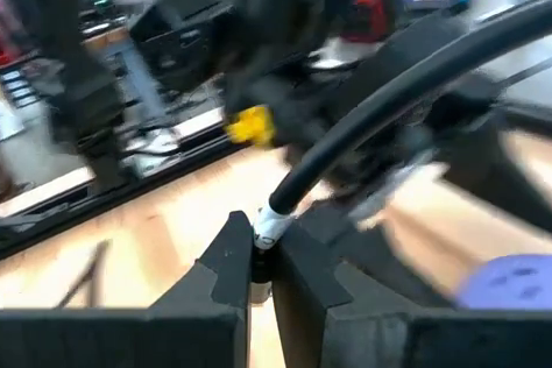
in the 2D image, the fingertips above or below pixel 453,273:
above
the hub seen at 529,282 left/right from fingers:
right by 14.5 cm
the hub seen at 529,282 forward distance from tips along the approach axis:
6.3 cm
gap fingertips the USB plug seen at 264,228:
2.3 cm
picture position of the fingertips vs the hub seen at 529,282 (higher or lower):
higher
